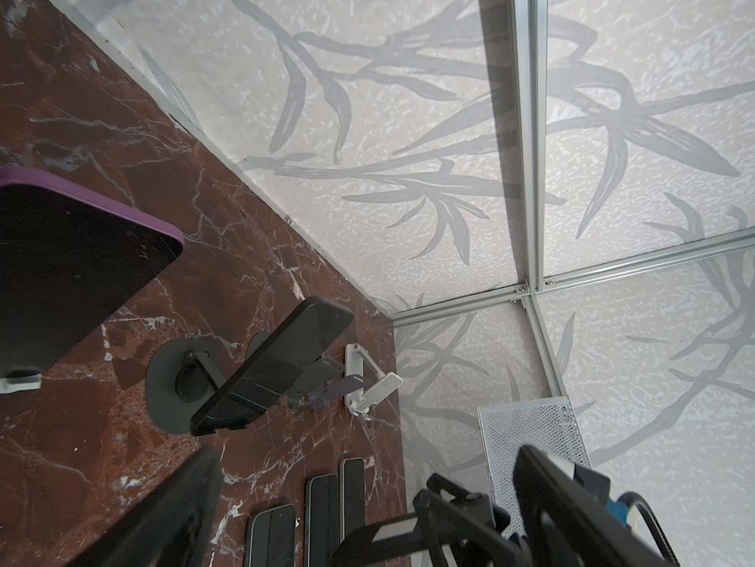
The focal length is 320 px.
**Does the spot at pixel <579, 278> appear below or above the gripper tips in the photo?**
Above

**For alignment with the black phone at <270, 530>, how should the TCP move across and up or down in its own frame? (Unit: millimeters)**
left: 104, then down: 294

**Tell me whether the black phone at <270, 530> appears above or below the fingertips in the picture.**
Below

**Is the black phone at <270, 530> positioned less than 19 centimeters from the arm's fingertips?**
No

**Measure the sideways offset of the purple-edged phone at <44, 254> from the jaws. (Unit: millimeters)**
left: 135

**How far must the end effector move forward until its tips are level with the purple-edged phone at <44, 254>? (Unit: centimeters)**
6.5

